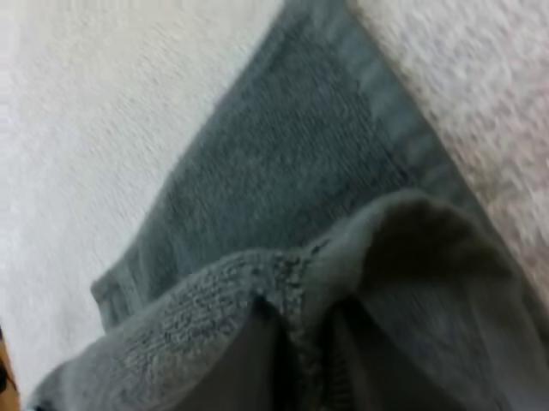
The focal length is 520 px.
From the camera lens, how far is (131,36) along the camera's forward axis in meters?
0.28

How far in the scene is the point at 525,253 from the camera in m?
0.14

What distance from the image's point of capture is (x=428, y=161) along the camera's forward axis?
11.8cm

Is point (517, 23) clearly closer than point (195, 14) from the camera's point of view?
Yes

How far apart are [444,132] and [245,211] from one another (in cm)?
6.4

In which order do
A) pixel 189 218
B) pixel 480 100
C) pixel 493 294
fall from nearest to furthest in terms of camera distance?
pixel 493 294
pixel 480 100
pixel 189 218

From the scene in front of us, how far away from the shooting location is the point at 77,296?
0.40m

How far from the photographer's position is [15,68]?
1.383ft

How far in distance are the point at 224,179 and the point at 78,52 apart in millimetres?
213

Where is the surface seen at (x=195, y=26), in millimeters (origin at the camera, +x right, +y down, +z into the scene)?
(-38, -84, 235)

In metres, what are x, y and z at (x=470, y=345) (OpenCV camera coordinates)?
(0.042, 0.029, 0.116)

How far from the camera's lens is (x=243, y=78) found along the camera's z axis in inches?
8.00

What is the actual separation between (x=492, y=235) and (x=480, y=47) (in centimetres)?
5.7

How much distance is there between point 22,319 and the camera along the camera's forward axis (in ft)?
1.72

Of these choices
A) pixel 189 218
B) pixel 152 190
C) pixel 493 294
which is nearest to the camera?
pixel 493 294

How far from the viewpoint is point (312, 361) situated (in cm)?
7.2

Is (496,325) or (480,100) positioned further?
(480,100)

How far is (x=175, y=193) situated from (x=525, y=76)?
0.12 metres

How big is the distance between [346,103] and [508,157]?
0.157 feet

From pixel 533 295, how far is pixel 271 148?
0.257ft

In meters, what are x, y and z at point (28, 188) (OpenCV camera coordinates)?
(-0.214, -0.021, 0.447)

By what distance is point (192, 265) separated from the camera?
190 mm

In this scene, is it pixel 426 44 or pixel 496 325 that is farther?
pixel 426 44
